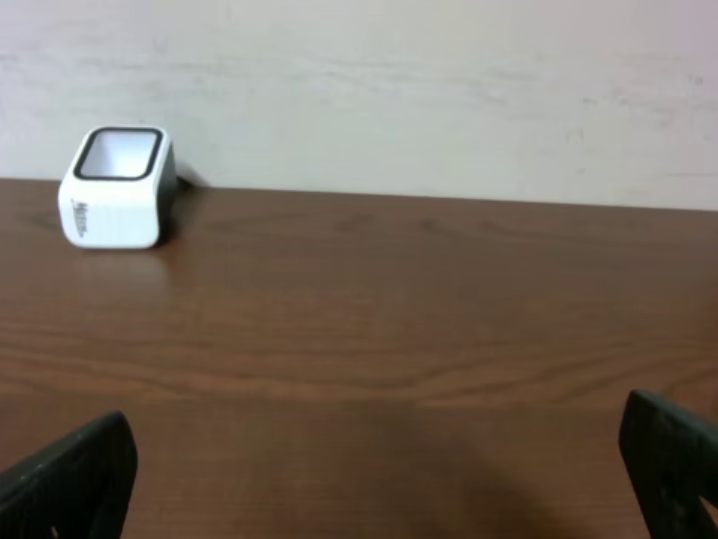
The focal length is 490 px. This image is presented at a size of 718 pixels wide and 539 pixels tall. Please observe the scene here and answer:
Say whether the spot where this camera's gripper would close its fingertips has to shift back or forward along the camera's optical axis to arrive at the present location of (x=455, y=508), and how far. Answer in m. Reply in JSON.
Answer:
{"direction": "forward", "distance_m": 0.165}

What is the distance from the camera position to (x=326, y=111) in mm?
563

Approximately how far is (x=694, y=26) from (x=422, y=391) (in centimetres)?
50.9

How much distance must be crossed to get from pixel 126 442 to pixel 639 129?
64.6cm

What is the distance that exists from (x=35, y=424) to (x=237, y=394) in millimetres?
119

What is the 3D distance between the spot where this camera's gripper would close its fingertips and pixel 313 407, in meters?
0.230

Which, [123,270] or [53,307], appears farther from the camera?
[123,270]

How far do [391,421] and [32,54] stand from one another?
549mm

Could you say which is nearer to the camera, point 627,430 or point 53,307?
point 627,430

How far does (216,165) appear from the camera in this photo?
59.5 centimetres

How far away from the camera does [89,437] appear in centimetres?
8.2

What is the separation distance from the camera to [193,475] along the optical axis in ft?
0.884

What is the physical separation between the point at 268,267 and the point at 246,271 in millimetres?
22

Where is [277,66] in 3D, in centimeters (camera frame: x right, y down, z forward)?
(-9.0, -22.5, 53.7)

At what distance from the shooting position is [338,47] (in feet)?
1.728

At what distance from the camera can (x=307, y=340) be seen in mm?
372

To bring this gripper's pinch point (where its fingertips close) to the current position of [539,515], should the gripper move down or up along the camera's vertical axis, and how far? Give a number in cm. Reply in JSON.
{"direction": "down", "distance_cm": 9.8}

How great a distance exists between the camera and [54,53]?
0.527 metres

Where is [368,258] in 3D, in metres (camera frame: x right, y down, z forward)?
(0.010, -0.011, 0.481)

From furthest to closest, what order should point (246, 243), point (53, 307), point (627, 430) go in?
point (246, 243)
point (53, 307)
point (627, 430)

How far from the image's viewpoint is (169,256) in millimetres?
464

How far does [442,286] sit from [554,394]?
14.2 centimetres

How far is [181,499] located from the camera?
257mm

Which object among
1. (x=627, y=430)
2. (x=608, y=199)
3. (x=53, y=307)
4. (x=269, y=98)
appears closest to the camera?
(x=627, y=430)

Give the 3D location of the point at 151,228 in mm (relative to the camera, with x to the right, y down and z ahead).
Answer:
(-196, -39, 460)

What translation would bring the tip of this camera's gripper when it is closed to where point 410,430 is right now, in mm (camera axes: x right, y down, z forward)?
(32, 66, 209)

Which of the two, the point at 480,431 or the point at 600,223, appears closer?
the point at 480,431
